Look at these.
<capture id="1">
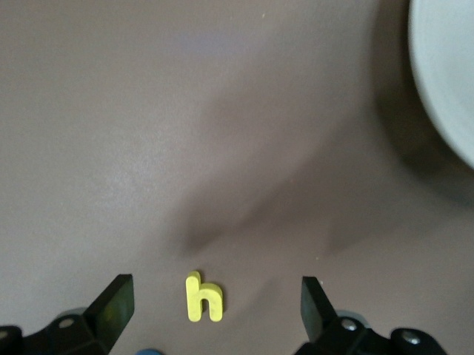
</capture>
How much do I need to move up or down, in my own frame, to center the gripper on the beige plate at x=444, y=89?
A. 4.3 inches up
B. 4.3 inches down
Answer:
A
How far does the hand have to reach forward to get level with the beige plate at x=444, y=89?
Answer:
0.2 inches
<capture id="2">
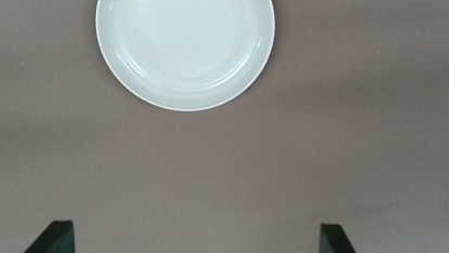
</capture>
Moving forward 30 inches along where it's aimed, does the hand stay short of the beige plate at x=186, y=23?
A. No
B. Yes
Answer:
A
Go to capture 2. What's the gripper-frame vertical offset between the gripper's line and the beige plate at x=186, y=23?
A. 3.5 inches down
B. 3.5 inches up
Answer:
B
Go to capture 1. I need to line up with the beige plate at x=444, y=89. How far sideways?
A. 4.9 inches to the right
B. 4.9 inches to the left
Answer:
A
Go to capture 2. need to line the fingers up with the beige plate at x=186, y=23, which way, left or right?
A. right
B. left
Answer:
B
